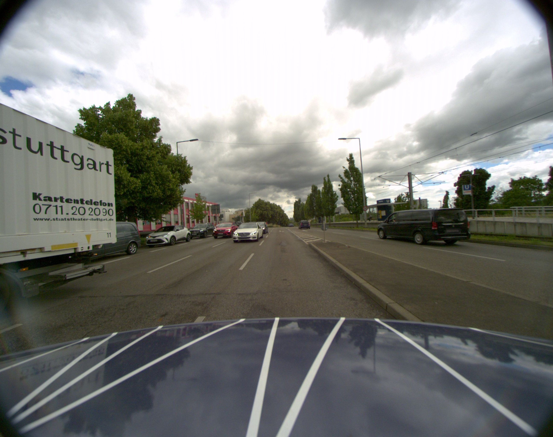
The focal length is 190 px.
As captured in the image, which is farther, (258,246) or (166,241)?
(166,241)

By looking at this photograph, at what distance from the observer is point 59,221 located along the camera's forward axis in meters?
4.06

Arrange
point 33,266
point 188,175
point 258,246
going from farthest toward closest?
1. point 188,175
2. point 258,246
3. point 33,266

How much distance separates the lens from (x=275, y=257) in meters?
8.78

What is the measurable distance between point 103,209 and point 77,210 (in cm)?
60

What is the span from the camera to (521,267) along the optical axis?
5934 mm

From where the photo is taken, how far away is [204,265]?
7.68 meters

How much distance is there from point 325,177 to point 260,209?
4108cm

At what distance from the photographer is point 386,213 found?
31112mm

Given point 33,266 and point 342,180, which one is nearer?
point 33,266

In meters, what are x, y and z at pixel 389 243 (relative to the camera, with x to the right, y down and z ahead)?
(6.59, 1.37, 11.44)

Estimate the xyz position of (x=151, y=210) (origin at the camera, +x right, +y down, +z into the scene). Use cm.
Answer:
(-1122, -93, 1726)

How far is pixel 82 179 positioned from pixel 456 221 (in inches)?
502

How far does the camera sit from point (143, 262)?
853cm

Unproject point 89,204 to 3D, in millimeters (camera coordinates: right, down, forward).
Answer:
(-4592, -385, 4742)

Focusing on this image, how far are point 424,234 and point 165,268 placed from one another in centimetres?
1179

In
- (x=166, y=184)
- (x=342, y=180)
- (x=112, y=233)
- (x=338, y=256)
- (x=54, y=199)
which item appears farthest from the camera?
(x=342, y=180)

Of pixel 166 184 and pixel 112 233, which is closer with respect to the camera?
pixel 112 233

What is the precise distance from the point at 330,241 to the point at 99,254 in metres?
12.1

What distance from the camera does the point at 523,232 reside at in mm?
13339

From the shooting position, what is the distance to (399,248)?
989cm

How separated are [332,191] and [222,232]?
24534 mm

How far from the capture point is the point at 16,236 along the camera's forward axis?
3.44 meters
